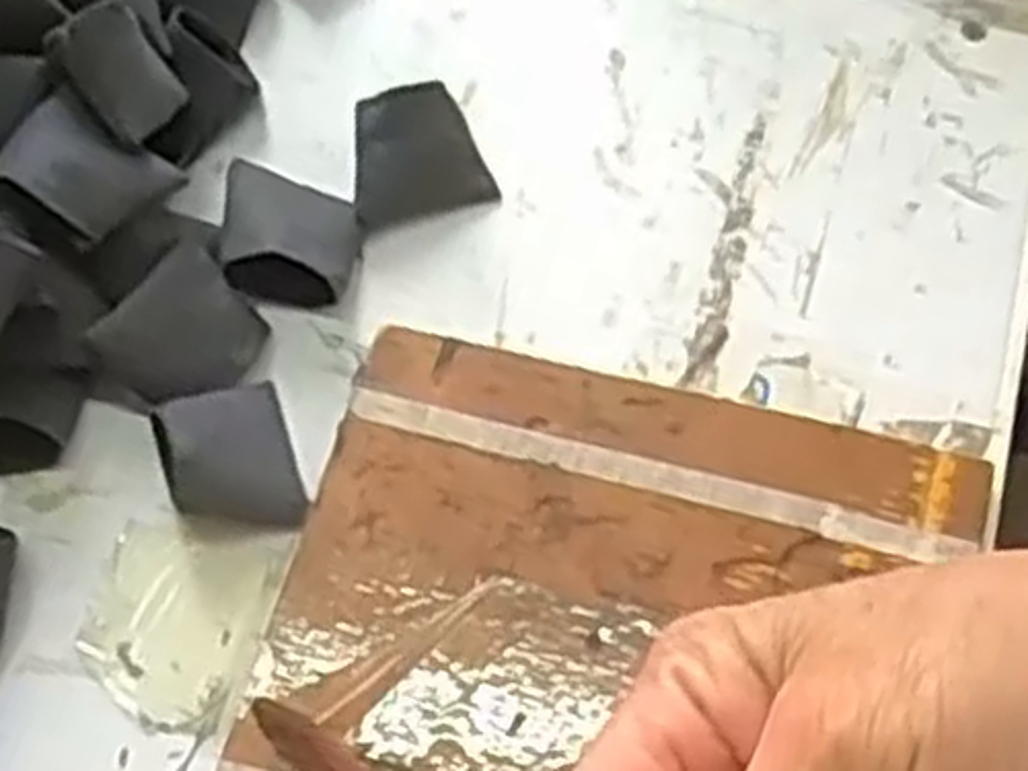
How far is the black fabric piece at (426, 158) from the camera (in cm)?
44.2
